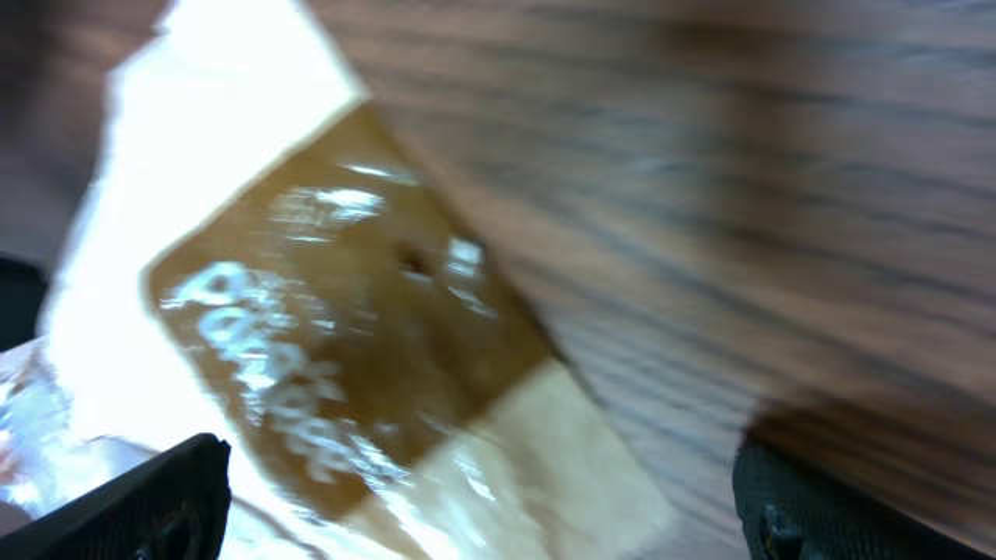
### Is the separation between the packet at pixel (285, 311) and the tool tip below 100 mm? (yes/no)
yes

